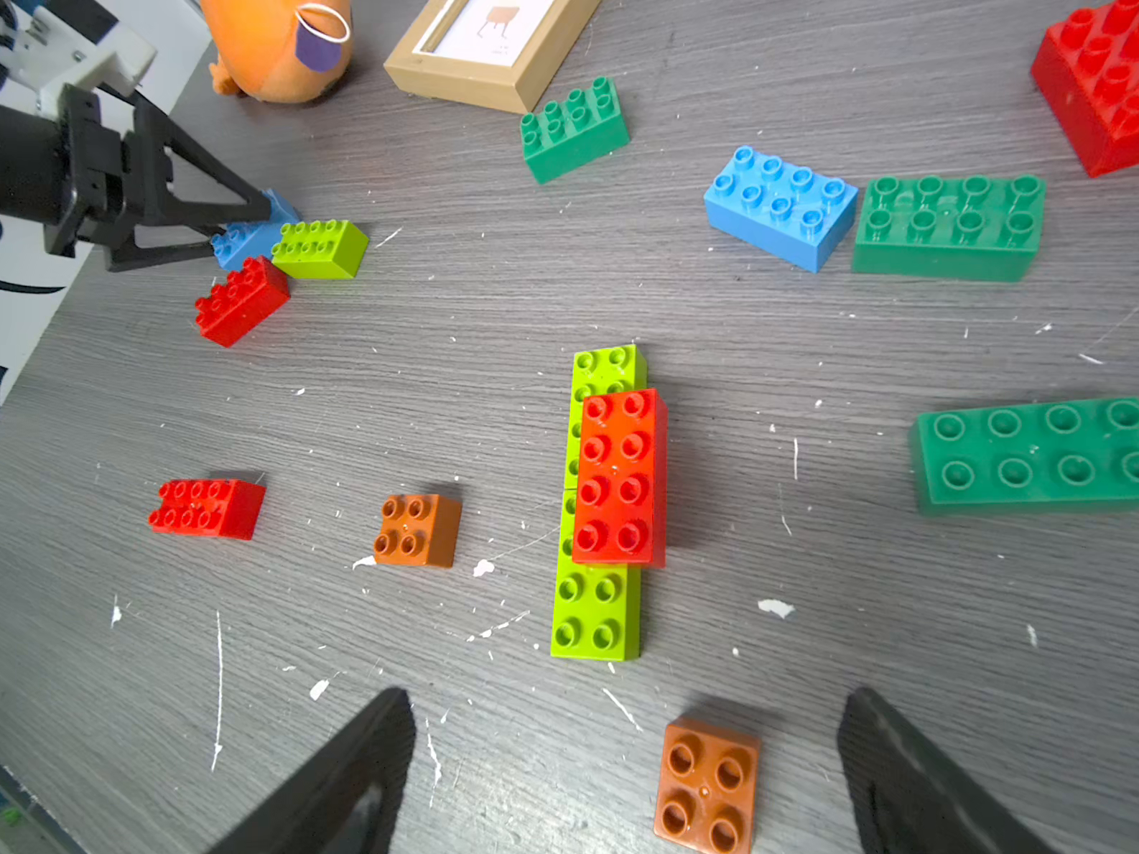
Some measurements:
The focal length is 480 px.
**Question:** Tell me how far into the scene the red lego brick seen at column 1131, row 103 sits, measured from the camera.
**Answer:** Roughly 18 centimetres from the viewpoint.

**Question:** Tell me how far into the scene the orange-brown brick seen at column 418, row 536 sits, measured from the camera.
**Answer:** Roughly 23 centimetres from the viewpoint.

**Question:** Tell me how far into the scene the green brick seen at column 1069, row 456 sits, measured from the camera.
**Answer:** Roughly 15 centimetres from the viewpoint.

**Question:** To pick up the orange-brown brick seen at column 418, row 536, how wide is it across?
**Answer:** It's about 4 centimetres across.

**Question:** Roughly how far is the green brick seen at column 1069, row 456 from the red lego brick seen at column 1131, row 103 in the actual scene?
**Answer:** Straight line: 13 centimetres.

